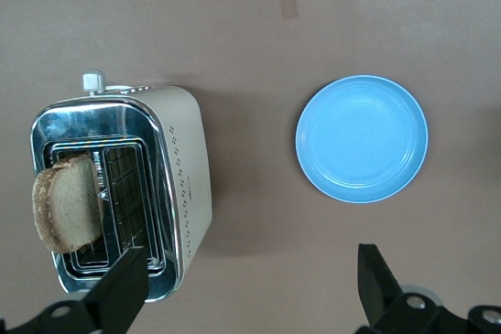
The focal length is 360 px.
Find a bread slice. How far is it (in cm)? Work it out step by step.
Location: (66, 210)
Edges: (61, 161), (70, 252)
Size in the image = sqrt((70 - 61)**2 + (252 - 161)**2) = 91 px
Physical size ~ 9.7 cm
Distance = focal length * physical size / size in the image = 360 * 9.7 / 91 = 38.4 cm
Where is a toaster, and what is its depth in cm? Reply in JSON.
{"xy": [141, 133], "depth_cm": 37.9}
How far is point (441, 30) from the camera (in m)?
0.53
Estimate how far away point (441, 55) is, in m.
0.53
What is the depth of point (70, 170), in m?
0.38
